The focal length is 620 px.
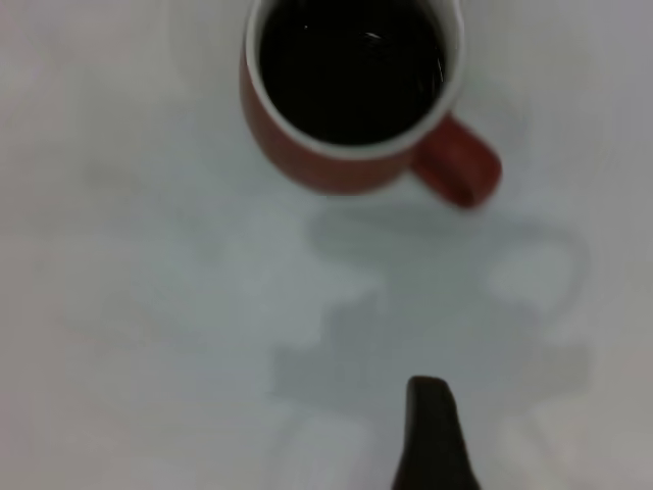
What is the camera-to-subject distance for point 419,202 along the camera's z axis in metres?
0.321

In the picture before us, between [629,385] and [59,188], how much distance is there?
1.007 feet

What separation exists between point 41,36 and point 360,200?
0.586 feet

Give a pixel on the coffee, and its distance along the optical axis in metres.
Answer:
[352,66], 0.316 metres

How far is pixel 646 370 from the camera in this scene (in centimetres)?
32.7

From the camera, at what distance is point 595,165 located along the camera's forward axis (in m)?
0.328

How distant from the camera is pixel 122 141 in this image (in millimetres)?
312

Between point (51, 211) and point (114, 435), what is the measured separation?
114 mm

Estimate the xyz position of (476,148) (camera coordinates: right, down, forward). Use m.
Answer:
(0.066, -0.043, 0.262)

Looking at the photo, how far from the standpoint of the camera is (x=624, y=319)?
1.072 ft

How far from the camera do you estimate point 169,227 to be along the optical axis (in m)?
0.313

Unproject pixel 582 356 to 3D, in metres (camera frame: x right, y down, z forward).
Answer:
(0.135, 0.055, 0.325)

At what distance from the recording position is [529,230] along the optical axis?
12.77 inches

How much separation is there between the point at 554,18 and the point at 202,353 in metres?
0.252

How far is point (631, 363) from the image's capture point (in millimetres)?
326
